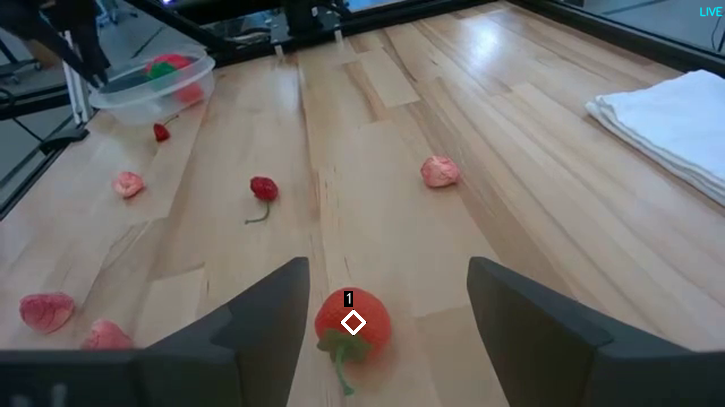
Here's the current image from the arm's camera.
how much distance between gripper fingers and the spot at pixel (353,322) 8.8 cm
